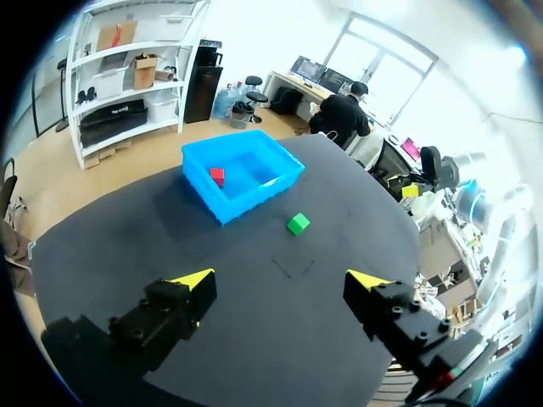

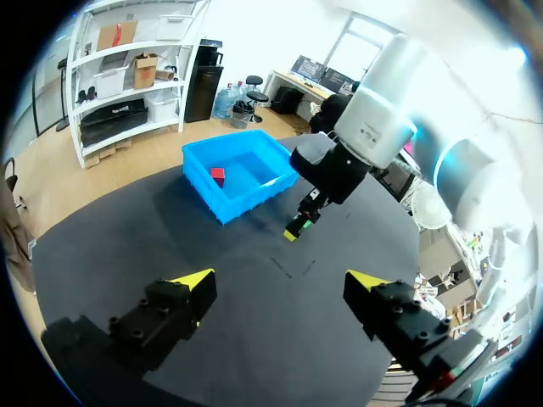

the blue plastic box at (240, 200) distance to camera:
11.0 inches
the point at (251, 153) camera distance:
18.6 inches
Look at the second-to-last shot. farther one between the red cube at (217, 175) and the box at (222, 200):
The red cube
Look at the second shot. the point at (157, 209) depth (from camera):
10.8 inches
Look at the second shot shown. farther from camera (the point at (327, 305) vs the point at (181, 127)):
The point at (181, 127)
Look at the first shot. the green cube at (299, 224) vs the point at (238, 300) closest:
The point at (238, 300)
